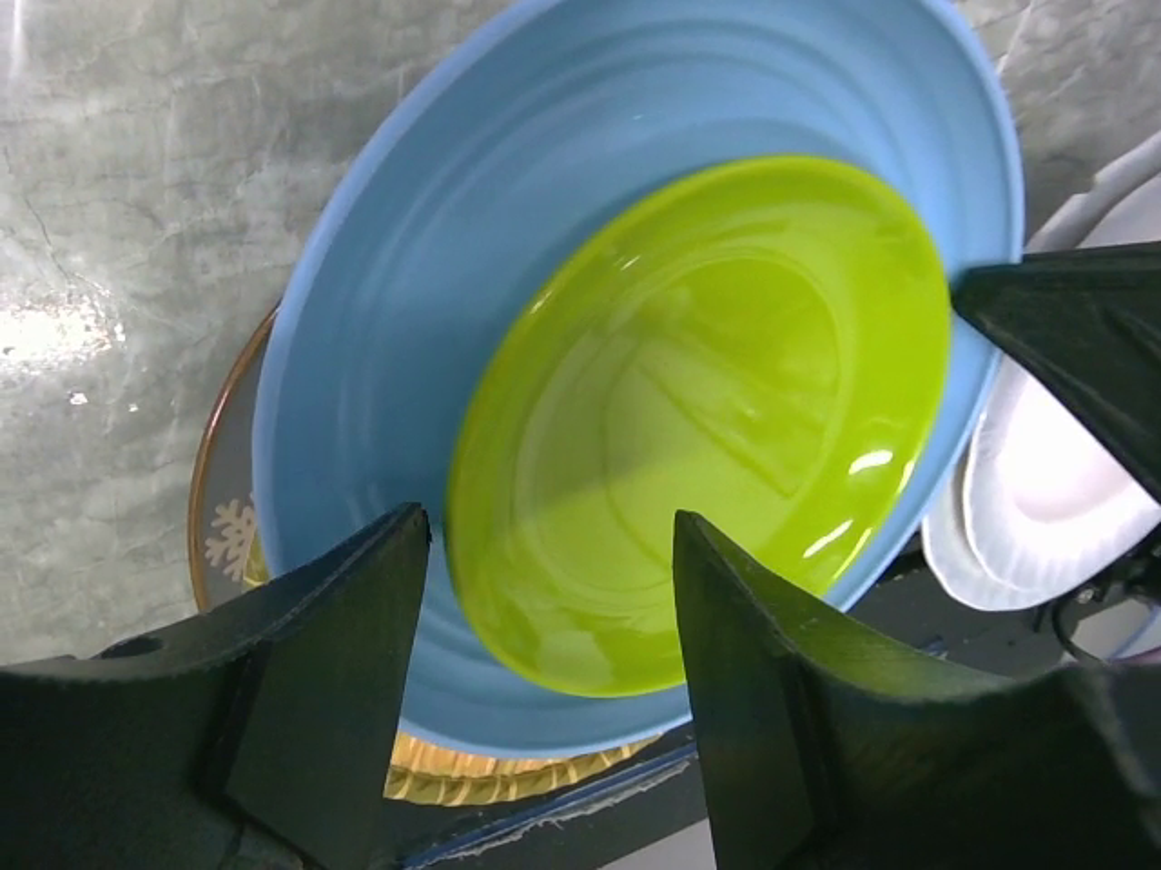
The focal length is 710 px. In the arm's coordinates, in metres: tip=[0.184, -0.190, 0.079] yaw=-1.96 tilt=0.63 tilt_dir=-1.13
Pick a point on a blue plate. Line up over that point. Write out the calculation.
Blue plate: pixel (574, 107)
Where the gripper would land: (518, 486)
Offset right in the image ≈ 0.013 m
Offset up in the image ≈ 0.080 m
Image right, in the arm's axes = (cos(yaw), sin(yaw)) = (cos(-1.96), sin(-1.96)) = (-0.379, -0.925)
Image up, in the arm's axes = (-sin(yaw), cos(yaw)) = (0.925, -0.379)
Move = offset right × image right + offset up × image up = 0.013 × (-0.379, -0.925) + 0.080 × (0.925, -0.379) = (0.069, -0.042) m
Goal = tip + move = (0.184, -0.190) + (0.069, -0.042) = (0.253, -0.232) m
Distance to move = √(0.069² + (-0.042)²) = 0.081 m
Lined up before the move (within 0.02 m)? 0.081 ≥ 0.02, so no
